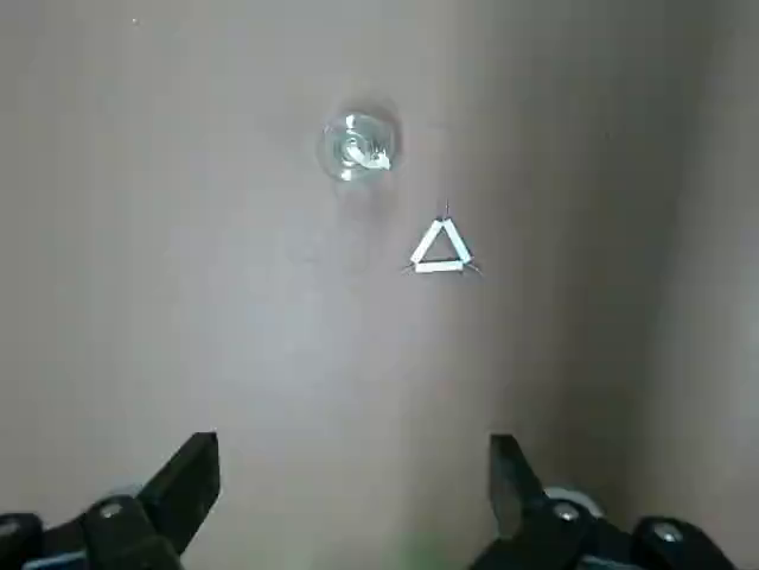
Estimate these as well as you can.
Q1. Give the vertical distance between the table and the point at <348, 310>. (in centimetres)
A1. Its height is 0.0 cm.

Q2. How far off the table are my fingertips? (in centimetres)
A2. The tips are 40.9 cm up.

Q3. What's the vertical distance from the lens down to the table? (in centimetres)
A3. The camera is at 54.8 cm.

